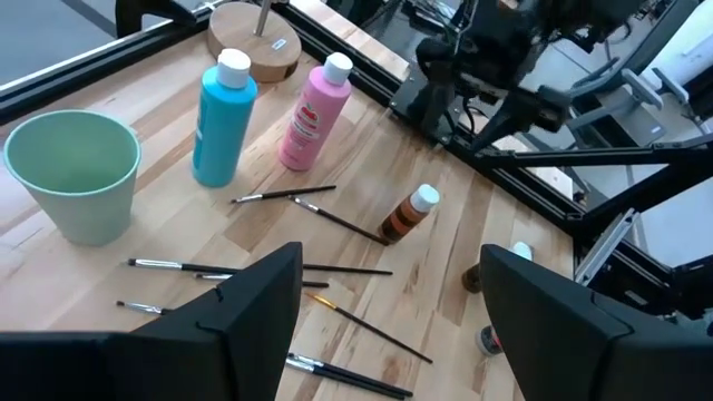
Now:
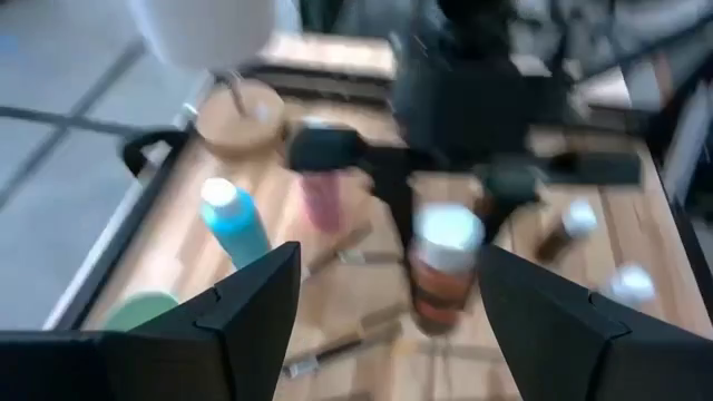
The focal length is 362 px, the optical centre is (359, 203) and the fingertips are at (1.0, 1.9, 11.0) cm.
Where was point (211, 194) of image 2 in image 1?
[225, 58]
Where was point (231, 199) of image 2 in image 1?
[244, 69]
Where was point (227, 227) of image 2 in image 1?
[223, 96]
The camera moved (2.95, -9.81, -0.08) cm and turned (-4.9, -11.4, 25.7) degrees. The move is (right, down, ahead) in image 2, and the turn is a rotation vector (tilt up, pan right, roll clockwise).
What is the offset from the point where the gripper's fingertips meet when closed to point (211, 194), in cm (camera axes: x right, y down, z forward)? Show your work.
Same point in image 1: (225, 58)
Lens distortion: small
With the camera's turn undone = (225, 58) rotated by (4.9, 11.4, -25.7) degrees = (244, 88)
Disparity in y = 88 - 194 = -106 px
Pixels from centre = 88 - 203 = -115 px
Depth = (focal length * move down - pixels from centre * move ahead) / disparity = (362 * (-9.81) - (-115) * (-0.08)) / (-106) = (-3551.22 - 9.2) / (-106) = -3560.42 / (-106) = 33.6 cm
Right of the camera = (x - centre x) * depth / focal length = (211 - 359) * 33.6 / 362 = -13.7 cm
Down from the camera = (y - centre y) * depth / focal length = (194 - 203) * 33.6 / 362 = -0.8 cm
Offset = (right, down, depth) - fingertips = (-13.7, -0.8, 33.6) - (1.0, 1.9, 11.0) = (-14.7, -2.7, 22.6) cm
If I closed now, would that point be between the fingertips? no
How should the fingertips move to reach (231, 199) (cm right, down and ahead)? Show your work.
Same point in image 1: (244, 69)
Lens distortion: small
With the camera's turn undone = (244, 69) rotated by (4.9, 11.4, -25.7) degrees = (264, 89)
Disparity in y = 89 - 199 = -110 px
Pixels from centre = 89 - 203 = -114 px
Depth = (focal length * move down - pixels from centre * move ahead) / disparity = (362 * (-9.81) - (-114) * (-0.08)) / (-110) = (-3551.22 - 9.12) / (-110) = -3560.34 / (-110) = 32.4 cm
Right of the camera = (x - centre x) * depth / focal length = (231 - 359) * 32.4 / 362 = -11.5 cm
Down from the camera = (y - centre y) * depth / focal length = (199 - 203) * 32.4 / 362 = -0.4 cm
Offset = (right, down, depth) - fingertips = (-11.5, -0.4, 32.4) - (1.0, 1.9, 11.0) = (-12.5, -2.3, 21.4) cm
If I closed now, would that point be between the fingertips? no
